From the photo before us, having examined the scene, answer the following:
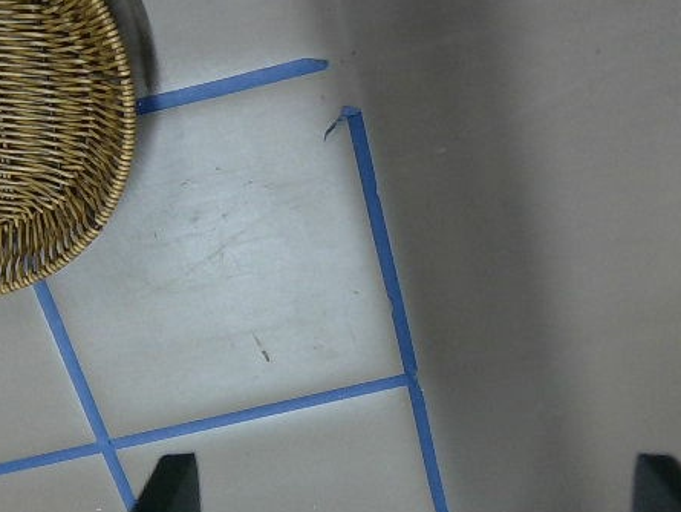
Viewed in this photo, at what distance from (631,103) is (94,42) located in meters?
0.337

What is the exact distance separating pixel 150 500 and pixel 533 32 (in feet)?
1.286

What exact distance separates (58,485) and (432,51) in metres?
0.418

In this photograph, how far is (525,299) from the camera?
0.503 m

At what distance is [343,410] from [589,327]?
0.623ft

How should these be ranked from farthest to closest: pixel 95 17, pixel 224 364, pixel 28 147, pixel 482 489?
pixel 482 489, pixel 224 364, pixel 28 147, pixel 95 17

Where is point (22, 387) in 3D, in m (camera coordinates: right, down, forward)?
(-0.229, 0.094, 0.512)

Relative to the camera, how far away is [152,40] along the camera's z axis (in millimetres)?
431

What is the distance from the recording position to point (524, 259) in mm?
492

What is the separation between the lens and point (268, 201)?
0.470 m

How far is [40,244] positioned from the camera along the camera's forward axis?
0.461 m

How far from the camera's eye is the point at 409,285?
1.627ft

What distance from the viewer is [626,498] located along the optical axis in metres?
0.569

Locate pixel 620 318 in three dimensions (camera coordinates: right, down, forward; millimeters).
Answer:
(202, 45, 511)

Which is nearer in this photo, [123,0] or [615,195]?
[123,0]

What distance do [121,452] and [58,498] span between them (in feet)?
0.212

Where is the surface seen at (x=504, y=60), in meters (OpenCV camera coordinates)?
(0.103, -0.123, 0.443)

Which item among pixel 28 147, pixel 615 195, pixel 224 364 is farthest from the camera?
pixel 224 364

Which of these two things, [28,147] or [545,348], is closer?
[28,147]

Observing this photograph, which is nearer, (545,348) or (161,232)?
(161,232)

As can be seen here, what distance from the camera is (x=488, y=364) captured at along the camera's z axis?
0.521 m

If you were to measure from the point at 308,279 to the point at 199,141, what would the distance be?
0.119m

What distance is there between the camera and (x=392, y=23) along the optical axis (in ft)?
1.420
